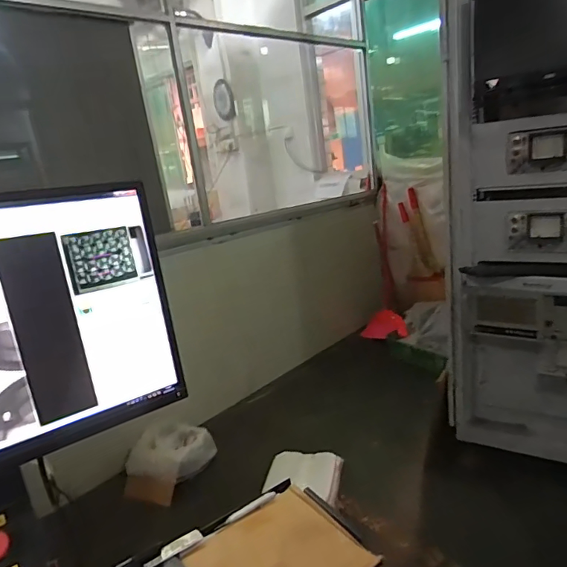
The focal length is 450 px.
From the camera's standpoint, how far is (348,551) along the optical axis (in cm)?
59.5

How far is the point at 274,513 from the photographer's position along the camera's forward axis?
2.274 ft

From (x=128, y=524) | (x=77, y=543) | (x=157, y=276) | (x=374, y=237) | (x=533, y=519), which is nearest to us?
(x=157, y=276)

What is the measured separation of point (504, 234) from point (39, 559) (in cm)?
164.5

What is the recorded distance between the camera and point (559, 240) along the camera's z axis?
1466mm

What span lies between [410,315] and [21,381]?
7.228 ft

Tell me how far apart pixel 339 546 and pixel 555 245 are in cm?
135.5

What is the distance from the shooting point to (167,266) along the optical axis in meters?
2.762

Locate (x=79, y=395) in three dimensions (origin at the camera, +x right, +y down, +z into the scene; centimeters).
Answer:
(-26.4, 14.6, 61.3)

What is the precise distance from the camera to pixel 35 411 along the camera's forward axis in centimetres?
58.9

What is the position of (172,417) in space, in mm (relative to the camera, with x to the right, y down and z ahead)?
(-668, 814, 2808)

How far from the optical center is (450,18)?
4.367 ft

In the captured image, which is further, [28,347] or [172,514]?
[172,514]

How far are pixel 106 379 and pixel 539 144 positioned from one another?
4.432ft

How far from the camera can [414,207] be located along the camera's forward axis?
2719mm

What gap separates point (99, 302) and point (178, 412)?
235.7 centimetres

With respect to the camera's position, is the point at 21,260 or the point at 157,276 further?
the point at 157,276

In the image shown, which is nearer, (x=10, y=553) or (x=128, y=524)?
(x=10, y=553)

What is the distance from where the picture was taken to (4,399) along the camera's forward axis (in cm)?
57.1

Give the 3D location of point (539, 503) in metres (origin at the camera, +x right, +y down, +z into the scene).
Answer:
(0.954, 0.819, 1.592)

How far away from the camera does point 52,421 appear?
60.3cm

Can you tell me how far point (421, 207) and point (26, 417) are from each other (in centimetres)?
253.0

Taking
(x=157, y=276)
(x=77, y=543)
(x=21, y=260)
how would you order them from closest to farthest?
(x=21, y=260) < (x=157, y=276) < (x=77, y=543)
